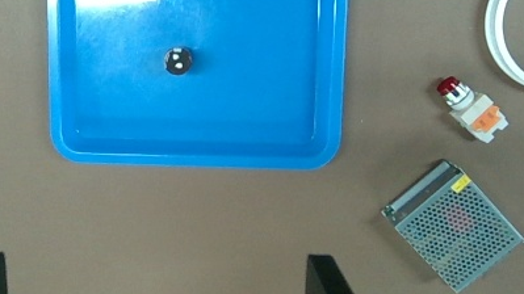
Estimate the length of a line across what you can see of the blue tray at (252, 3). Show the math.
Actual size ~ 33.2 cm
Edge pixels: (49, 50), (344, 50)
Size in pixels = 344 - 49 = 295 px
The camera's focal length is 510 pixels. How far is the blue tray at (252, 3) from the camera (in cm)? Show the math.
Distance from the camera = focal length * actual size / size in pixels = 510 * 33.2 / 295 = 57.4 cm
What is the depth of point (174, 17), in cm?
59.5
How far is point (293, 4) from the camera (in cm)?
58.6
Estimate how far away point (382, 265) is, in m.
0.620
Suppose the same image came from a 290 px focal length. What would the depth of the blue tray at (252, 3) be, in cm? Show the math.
Distance from the camera = focal length * actual size / size in pixels = 290 * 33.2 / 295 = 32.6 cm
